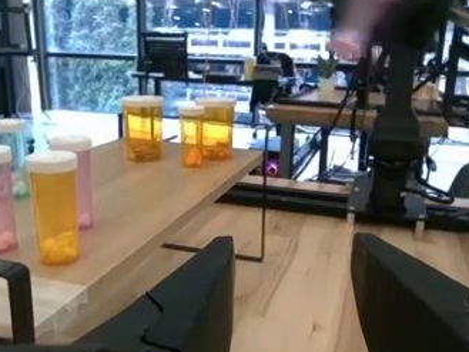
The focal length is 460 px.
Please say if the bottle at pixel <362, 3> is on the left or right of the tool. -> right
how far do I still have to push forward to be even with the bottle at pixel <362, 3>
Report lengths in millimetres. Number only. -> 284
